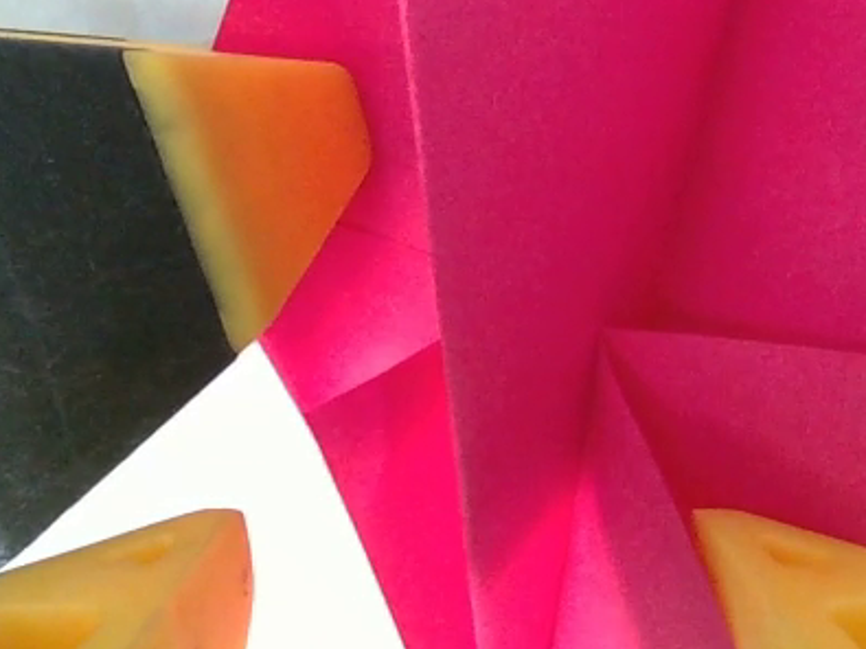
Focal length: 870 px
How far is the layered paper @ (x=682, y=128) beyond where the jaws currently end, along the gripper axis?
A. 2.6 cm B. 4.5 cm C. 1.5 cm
A. 2.6 cm
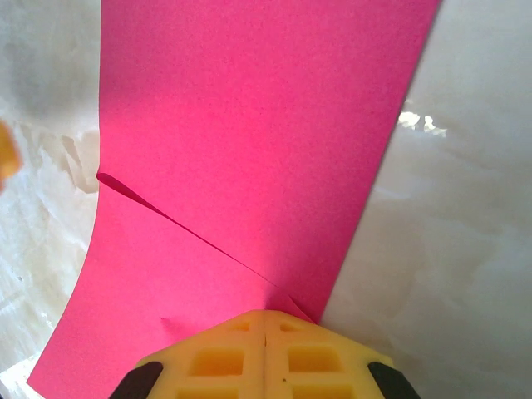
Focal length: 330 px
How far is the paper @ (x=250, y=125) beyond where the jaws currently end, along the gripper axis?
1.2 cm
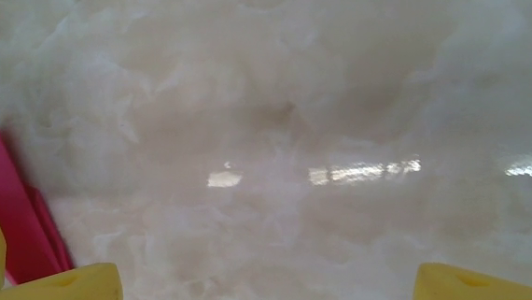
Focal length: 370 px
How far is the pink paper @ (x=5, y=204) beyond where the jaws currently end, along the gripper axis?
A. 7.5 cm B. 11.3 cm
B. 11.3 cm
